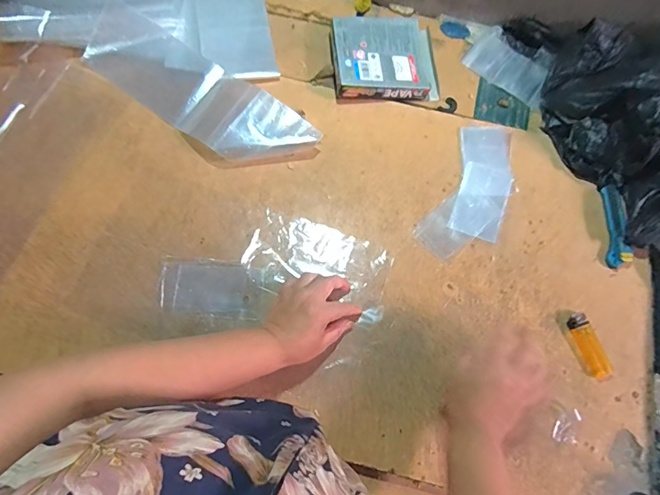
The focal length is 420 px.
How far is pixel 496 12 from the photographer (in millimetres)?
681

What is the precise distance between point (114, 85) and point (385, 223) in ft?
1.500

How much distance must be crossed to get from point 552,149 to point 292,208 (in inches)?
15.59

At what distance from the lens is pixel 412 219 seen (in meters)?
0.583

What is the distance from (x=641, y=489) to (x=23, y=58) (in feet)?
3.235

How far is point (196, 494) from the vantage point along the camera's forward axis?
219 millimetres

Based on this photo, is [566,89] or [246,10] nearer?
[566,89]

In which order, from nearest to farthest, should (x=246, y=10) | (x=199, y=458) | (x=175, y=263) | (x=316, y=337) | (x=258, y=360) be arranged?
(x=199, y=458) → (x=258, y=360) → (x=316, y=337) → (x=175, y=263) → (x=246, y=10)

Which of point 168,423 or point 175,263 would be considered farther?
point 175,263

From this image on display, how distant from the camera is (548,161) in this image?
2.050ft

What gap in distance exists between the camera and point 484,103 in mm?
672

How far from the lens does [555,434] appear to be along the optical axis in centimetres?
48.6

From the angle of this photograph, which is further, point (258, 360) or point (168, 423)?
point (258, 360)

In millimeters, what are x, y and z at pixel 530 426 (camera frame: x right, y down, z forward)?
(236, 212, 487)

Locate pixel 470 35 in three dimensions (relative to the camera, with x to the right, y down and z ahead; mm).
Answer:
(231, -349, 711)

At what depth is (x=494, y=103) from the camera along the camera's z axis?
67.4cm

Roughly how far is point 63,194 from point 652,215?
79.5 centimetres

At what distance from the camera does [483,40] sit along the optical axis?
0.708 metres

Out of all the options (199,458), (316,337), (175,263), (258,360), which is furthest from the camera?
(175,263)

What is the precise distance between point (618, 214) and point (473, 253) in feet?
0.692

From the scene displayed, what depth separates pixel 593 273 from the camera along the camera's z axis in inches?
22.41

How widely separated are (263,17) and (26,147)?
0.413m

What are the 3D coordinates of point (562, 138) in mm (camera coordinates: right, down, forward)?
(341, -159, 630)
